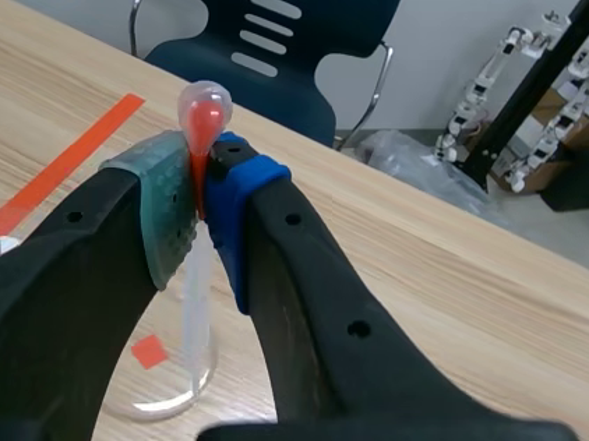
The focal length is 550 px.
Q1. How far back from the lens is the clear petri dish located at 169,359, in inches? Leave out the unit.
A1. 14

